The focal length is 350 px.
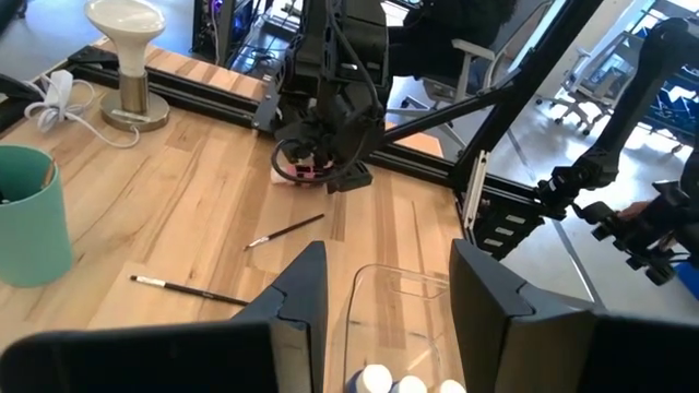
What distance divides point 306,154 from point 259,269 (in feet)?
0.557

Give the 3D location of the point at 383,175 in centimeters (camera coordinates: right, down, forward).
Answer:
(6.3, -4.9, 70.2)

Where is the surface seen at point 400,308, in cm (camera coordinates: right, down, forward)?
(6.8, 15.2, 49.4)

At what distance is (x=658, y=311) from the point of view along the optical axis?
2147mm

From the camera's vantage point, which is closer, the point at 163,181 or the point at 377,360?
the point at 377,360

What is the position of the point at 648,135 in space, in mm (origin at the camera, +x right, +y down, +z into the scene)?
(3575, -772, 4220)

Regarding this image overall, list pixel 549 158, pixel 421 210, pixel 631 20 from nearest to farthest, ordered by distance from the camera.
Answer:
pixel 421 210 → pixel 549 158 → pixel 631 20

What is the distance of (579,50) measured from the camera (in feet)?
12.448

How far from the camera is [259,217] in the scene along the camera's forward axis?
0.520 metres

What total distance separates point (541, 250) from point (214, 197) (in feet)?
7.249

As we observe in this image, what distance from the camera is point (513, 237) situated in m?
0.843

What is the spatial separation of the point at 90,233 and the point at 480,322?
1.576 feet

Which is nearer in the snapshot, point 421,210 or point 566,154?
point 421,210

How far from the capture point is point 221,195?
1.726ft

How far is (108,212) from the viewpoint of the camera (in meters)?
0.445

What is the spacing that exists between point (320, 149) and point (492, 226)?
507mm

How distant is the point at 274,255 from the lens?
48.3cm

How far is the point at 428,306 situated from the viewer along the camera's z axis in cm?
51.4

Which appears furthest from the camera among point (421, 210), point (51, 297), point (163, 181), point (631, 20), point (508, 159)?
point (631, 20)

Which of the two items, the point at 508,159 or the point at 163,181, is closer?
the point at 163,181

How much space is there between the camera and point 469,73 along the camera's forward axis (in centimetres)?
212.9

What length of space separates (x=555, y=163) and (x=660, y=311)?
56.26 inches

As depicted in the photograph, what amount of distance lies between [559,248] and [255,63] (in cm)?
234.0
